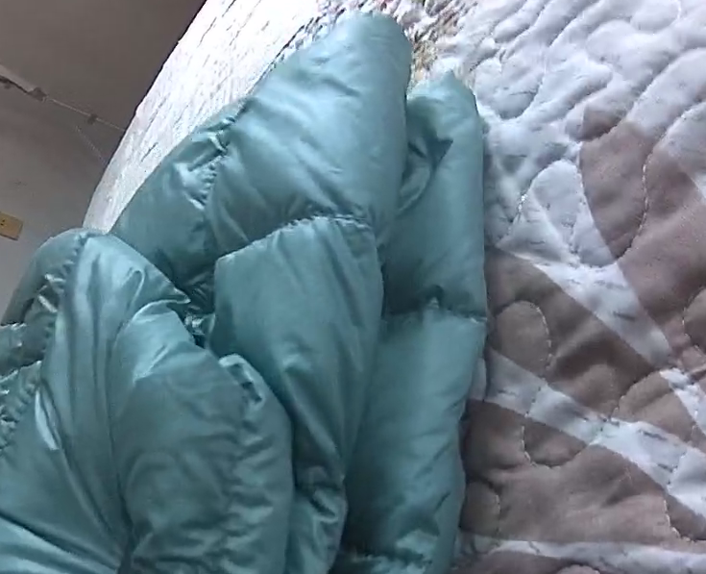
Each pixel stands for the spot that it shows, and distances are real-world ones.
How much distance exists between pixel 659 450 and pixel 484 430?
44 mm

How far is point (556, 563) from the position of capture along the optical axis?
0.100 metres

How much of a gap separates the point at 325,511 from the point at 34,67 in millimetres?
2035

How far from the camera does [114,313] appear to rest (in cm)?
12.7

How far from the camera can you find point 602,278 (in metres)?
0.122

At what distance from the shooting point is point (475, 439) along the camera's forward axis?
13.1cm

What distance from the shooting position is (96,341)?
0.407ft

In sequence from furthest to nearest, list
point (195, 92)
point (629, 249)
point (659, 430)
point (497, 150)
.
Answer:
point (195, 92) > point (497, 150) > point (629, 249) > point (659, 430)

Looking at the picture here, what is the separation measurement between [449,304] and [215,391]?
57mm

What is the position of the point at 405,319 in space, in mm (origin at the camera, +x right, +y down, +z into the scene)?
(12, 7, 134)

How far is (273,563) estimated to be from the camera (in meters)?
0.090

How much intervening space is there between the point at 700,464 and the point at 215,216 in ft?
0.400

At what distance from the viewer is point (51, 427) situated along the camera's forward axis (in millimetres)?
118

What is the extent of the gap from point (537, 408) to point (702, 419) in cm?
3.9

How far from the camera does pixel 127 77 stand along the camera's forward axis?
69.36 inches

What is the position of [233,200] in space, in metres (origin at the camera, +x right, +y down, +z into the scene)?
(-0.029, -0.022, 0.144)

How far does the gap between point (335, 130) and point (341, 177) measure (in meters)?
0.017

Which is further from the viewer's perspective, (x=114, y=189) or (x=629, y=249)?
(x=114, y=189)

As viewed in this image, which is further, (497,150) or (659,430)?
(497,150)

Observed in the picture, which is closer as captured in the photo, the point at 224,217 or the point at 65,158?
the point at 224,217

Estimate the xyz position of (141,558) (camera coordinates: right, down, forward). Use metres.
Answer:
(-0.036, 0.046, 0.089)

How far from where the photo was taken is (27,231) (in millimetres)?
1642

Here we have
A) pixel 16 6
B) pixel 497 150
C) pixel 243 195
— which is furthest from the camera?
pixel 16 6
